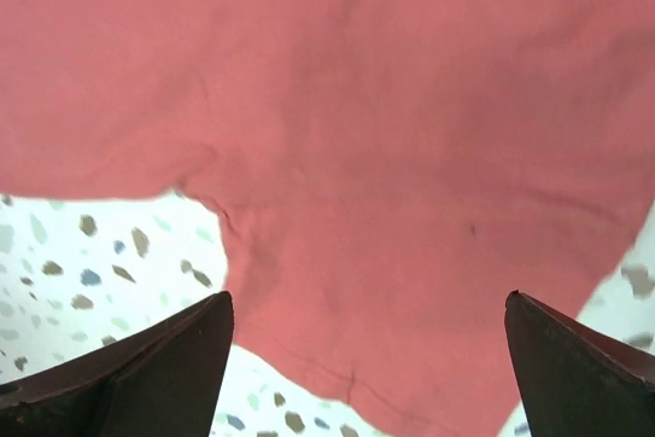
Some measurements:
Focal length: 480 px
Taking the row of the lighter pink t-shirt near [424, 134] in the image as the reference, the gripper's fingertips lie below it.
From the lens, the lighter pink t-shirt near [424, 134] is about 0.23 m away.
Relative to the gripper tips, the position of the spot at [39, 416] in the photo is lower.
